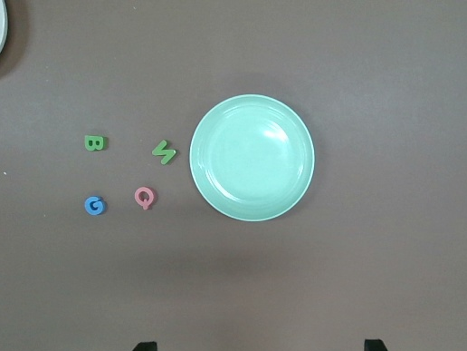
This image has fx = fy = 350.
**Tell me if the mint green plate is wider than 8.2 centimeters. Return a boolean.**
True

**At what distance from the camera does the mint green plate appear, in cm? No need to be exact.**
Estimated at 57 centimeters.

